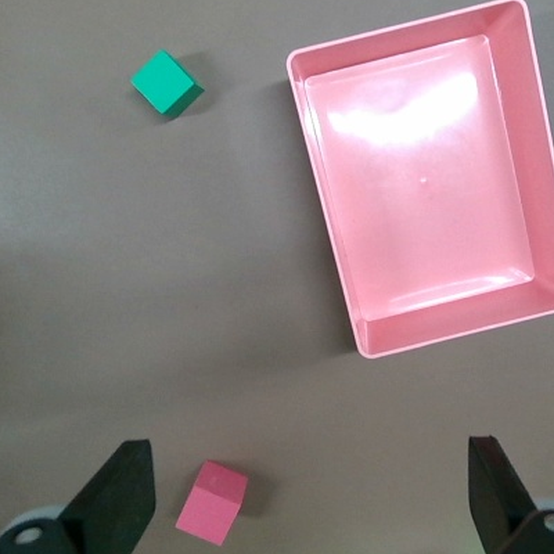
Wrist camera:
Let's figure out how wide the green cube seen at x=162, y=83 is.
(1) 6.2 centimeters
(2) 2.8 centimeters
(1) 6.2 centimeters

Ignore everything else; how wide is the pink cube seen at x=212, y=502?
(1) 6.2 centimeters
(2) 10.6 centimeters
(1) 6.2 centimeters

What distance separates the bin seen at x=405, y=32 from the green cube seen at x=162, y=83?
(1) 38.1 centimeters
(2) 25.9 centimeters
(2) 25.9 centimeters

